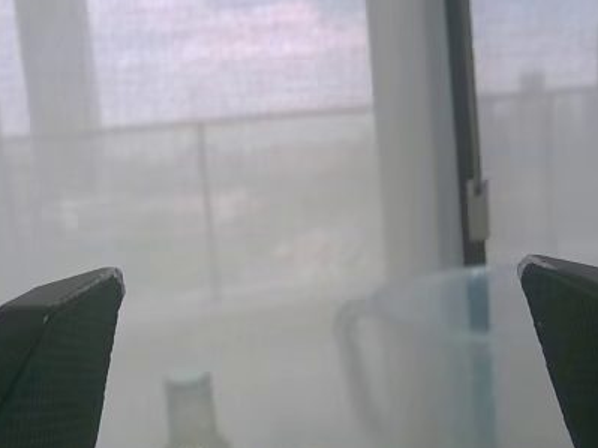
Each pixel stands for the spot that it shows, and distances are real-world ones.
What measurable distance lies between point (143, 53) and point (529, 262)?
1.797ft

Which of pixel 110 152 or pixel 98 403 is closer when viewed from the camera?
pixel 98 403

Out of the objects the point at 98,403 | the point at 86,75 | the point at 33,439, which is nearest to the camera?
the point at 33,439

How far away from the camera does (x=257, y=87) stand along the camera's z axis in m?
0.615

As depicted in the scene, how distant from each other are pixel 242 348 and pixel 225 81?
0.280 m

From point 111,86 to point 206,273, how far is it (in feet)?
0.694

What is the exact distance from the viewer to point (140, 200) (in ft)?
1.966

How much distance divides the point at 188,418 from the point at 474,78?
1.484 ft

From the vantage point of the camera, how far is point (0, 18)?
548 mm

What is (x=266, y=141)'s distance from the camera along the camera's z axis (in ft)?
2.044

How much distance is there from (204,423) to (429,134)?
0.377 m

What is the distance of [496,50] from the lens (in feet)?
2.163

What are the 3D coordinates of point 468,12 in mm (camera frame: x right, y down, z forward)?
(178, -223, 635)

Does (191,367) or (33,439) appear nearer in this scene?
(33,439)

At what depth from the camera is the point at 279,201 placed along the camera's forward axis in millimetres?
631

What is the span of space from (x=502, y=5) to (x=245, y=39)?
11.27 inches

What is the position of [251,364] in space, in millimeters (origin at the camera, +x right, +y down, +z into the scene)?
(-52, 150, 634)

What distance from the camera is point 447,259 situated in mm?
669

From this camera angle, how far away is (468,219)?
656mm

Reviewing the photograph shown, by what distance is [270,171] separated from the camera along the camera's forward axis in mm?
627

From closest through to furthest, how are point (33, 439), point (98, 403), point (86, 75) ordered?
1. point (33, 439)
2. point (98, 403)
3. point (86, 75)

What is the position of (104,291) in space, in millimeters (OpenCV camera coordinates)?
(-30, 10, 91)
